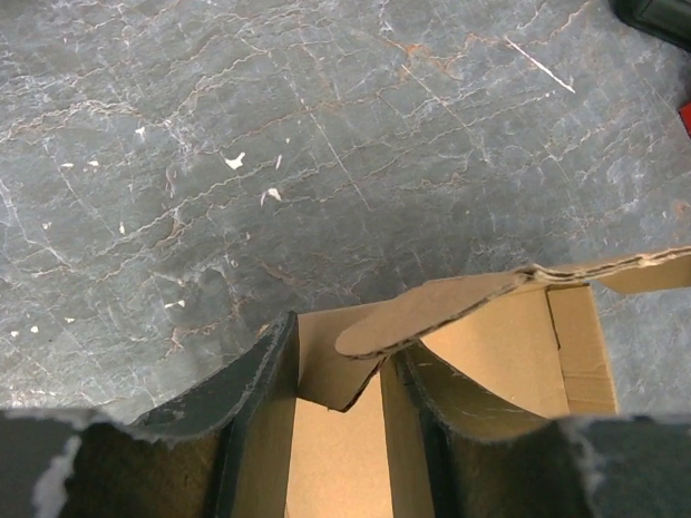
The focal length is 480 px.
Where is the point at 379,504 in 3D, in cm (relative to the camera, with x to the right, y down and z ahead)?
(1.8, 13.1, 25.4)

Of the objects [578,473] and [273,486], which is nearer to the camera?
[578,473]

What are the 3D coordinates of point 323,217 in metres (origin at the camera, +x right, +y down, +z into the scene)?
(-0.012, -0.022, 0.261)

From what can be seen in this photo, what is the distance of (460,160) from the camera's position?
30.1 centimetres

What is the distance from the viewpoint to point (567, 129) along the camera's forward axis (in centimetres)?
34.2

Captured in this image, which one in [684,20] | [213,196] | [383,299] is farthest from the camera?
[684,20]

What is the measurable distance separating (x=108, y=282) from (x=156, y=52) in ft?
0.374

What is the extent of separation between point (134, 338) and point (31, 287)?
0.047 metres

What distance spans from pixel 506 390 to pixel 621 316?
0.383ft

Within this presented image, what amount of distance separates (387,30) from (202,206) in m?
0.156

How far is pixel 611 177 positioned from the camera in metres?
0.354

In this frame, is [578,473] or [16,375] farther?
[16,375]

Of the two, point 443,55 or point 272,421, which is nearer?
point 272,421

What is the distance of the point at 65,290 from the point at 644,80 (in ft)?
1.409

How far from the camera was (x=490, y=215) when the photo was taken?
1.003 ft

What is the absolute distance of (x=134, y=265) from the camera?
8.69 inches

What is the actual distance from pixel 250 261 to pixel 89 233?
0.073 meters

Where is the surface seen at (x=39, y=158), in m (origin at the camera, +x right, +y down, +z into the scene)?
(-0.135, -0.044, 0.210)

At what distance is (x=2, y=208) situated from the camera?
203 mm

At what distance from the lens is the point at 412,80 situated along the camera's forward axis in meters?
0.293

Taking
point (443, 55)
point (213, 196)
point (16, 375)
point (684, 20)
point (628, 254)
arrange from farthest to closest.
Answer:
1. point (684, 20)
2. point (628, 254)
3. point (443, 55)
4. point (213, 196)
5. point (16, 375)

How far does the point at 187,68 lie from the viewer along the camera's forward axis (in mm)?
240

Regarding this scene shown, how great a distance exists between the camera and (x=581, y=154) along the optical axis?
1.129 ft
